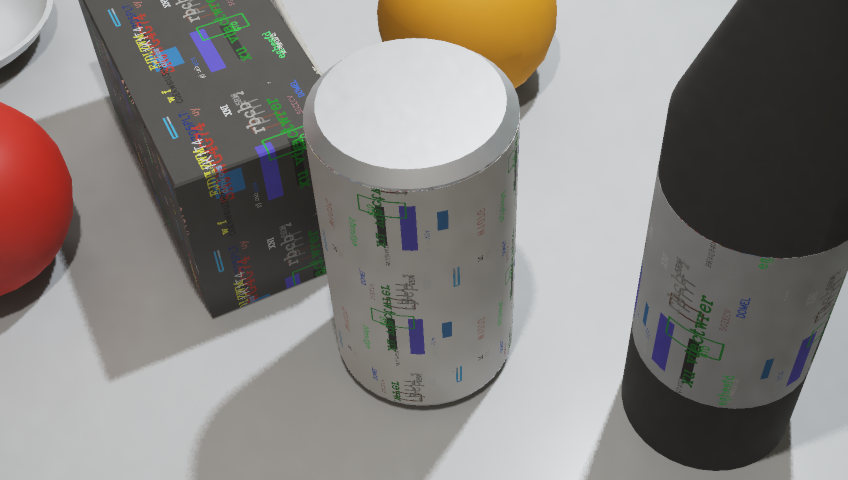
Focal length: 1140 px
(1) How far does the camera sit from point x=155, y=409?
Solution: 42.0 cm
(2) From the viewpoint of this shot, is point x=17, y=413 under 20 cm away? Yes or no?
Solution: no
(3) In this picture, how far from the camera is the can @ x=417, y=214?
Solution: 33.3 cm
(4) Distance of the box @ x=218, y=135 from the lens?
Solution: 40.4 cm
(5) Say the depth of point x=298, y=67.
Solution: 42.6 cm
